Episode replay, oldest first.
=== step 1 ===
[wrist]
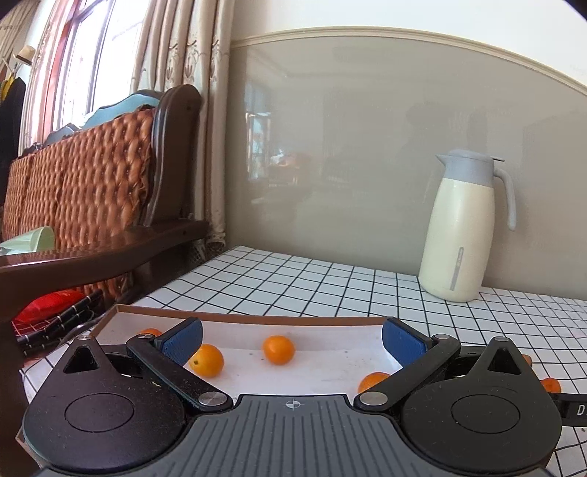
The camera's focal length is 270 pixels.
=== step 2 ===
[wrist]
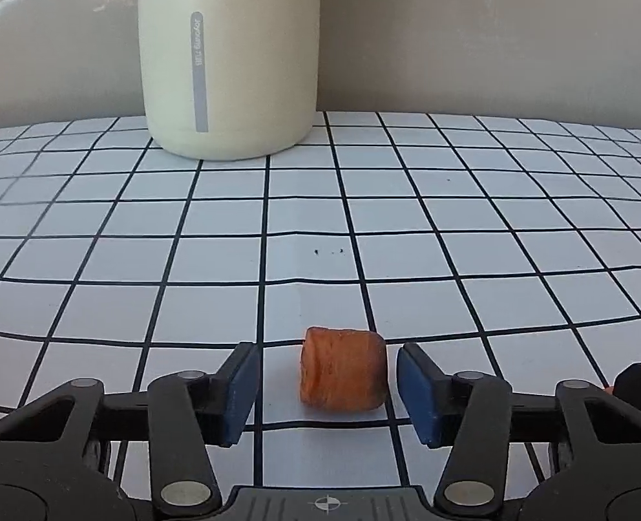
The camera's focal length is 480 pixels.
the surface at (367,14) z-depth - 0.392 m
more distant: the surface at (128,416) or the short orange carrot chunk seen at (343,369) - The short orange carrot chunk seen at (343,369)
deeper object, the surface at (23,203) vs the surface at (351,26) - The surface at (351,26)
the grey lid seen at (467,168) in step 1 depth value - 0.380 m
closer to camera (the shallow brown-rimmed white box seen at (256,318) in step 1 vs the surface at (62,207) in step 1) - The shallow brown-rimmed white box seen at (256,318) in step 1
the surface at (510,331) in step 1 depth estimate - 0.331 m
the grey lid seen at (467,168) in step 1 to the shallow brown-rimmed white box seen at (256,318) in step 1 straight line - 0.408 m
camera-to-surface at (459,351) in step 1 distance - 0.081 m
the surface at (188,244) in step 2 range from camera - 0.245 m
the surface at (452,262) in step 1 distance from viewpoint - 0.416 m
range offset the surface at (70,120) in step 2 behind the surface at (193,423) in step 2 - 0.313 m
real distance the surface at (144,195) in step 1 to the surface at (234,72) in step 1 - 0.388 m
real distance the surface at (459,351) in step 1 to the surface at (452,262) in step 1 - 0.398 m
